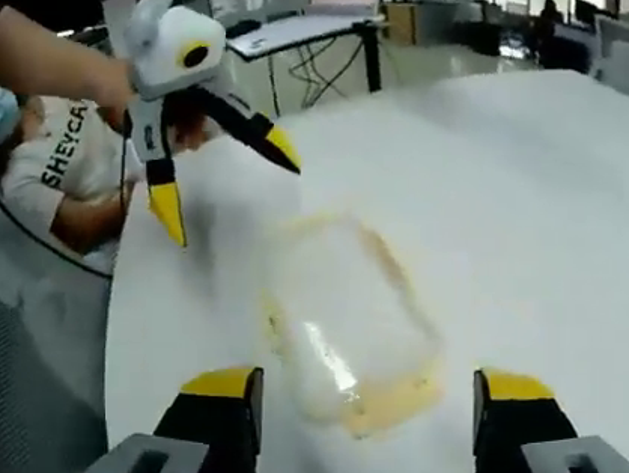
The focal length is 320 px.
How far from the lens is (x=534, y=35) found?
3115mm

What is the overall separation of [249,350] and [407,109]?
0.449 meters

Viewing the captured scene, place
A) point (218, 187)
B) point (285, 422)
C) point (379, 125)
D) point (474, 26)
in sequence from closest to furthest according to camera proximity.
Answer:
point (285, 422) < point (218, 187) < point (379, 125) < point (474, 26)

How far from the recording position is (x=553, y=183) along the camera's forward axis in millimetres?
293

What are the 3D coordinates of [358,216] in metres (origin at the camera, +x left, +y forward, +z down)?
(-0.043, 0.310, -0.020)

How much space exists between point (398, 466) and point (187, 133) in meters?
0.311

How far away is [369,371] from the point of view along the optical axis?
0.641ft

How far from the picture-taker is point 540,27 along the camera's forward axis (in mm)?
2933

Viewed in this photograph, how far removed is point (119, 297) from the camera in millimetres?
291

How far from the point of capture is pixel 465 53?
359.0 cm

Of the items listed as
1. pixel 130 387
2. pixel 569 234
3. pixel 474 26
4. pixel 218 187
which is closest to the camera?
pixel 130 387

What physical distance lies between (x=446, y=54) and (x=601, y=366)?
14.953 feet

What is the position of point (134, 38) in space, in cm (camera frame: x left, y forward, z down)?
(14.5, 18.2, -14.8)

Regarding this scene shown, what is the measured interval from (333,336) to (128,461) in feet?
0.589

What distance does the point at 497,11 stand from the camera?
10.719 ft

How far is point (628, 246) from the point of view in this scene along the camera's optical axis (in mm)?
204

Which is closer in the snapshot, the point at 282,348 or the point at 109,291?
the point at 282,348

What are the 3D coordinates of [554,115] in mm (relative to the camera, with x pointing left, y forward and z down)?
(-424, 424, -222)

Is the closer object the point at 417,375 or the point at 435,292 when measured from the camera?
the point at 417,375

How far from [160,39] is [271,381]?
0.261m

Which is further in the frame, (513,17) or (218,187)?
(513,17)

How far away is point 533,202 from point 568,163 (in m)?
0.127

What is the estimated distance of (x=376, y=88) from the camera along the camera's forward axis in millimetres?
752
